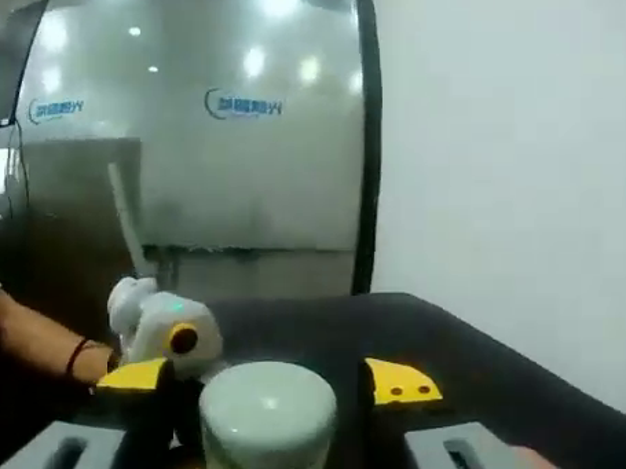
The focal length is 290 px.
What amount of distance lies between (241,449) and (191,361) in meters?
0.12

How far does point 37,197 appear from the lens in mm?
630

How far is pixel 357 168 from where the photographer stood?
98.0 centimetres

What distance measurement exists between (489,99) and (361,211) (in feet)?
1.94

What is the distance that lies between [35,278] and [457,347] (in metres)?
1.26

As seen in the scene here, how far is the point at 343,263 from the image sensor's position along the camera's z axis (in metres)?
1.02

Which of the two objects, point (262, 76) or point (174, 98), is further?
point (262, 76)

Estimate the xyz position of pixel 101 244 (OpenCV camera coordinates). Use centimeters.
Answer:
(-66.6, 3.4, 74.1)

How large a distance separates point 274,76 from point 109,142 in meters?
0.57

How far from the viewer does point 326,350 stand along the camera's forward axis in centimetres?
46.1

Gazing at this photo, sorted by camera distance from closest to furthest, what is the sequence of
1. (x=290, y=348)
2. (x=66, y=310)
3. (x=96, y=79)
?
(x=290, y=348) → (x=96, y=79) → (x=66, y=310)

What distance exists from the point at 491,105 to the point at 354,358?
0.58 meters

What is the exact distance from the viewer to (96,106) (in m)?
0.66

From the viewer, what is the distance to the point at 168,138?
2.510ft

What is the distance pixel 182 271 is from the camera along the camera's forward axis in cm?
85.3

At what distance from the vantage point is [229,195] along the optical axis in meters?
0.86

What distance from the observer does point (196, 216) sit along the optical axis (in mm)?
837

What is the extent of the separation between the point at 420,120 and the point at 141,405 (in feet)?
2.81

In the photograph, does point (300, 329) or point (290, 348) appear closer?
point (290, 348)

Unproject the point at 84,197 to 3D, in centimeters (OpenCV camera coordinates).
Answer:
(-71.1, -11.7, 69.9)

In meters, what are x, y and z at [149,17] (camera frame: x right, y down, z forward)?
(-0.520, -0.744, 0.654)

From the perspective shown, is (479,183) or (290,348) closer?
(290,348)

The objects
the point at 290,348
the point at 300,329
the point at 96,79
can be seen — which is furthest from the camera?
the point at 96,79
